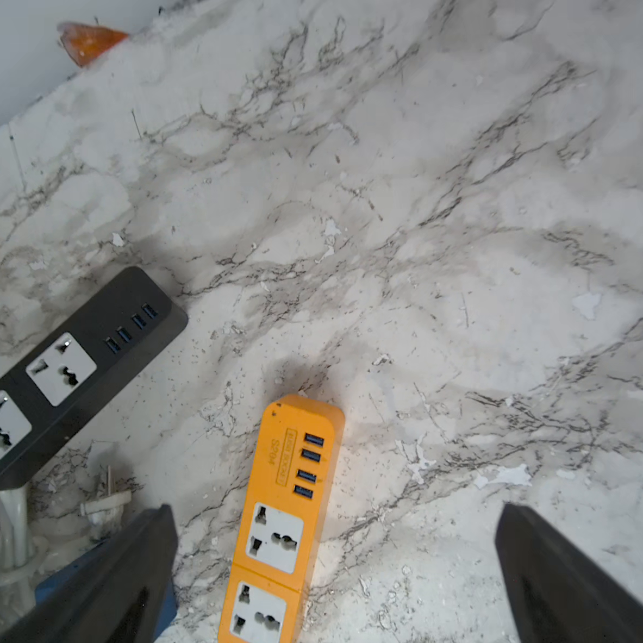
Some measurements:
To grasp the orange power strip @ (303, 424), the jaws have to slide left.
Ignoring sideways offset, the orange power strip is ahead of the fingertips along the tool axis by 12 centimeters.
